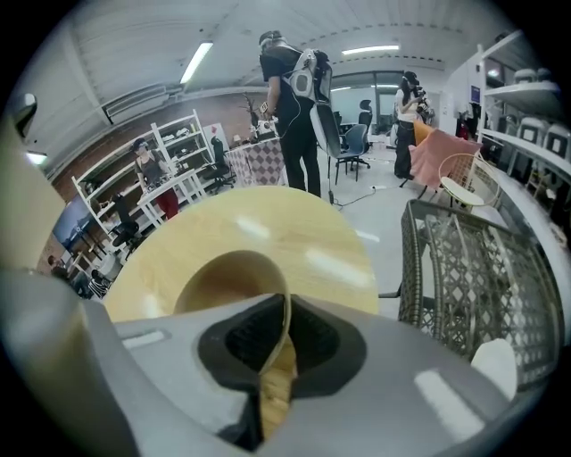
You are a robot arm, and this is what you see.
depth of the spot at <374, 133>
It's roughly 140.5 inches from the lens.
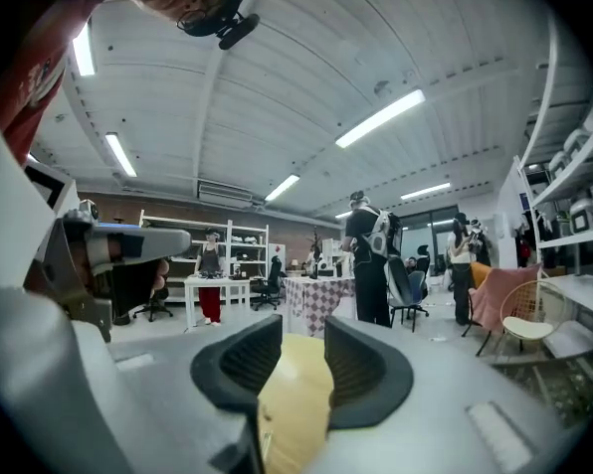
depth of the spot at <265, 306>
It's roughly 119.0 inches from the lens.
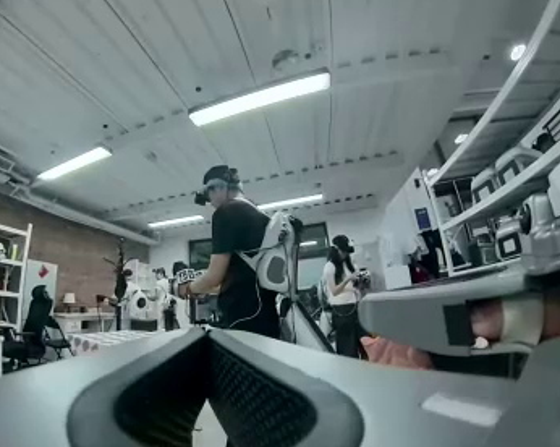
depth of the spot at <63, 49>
It's roughly 43.0 inches from the lens.
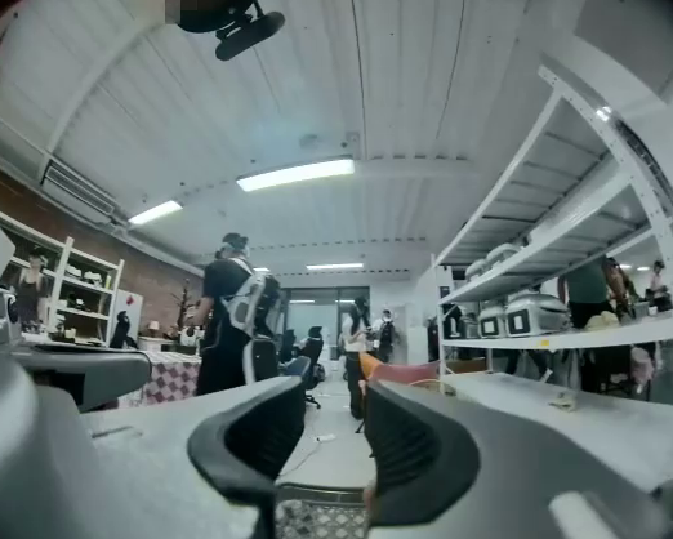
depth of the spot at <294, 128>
It's roughly 62.7 inches from the lens.
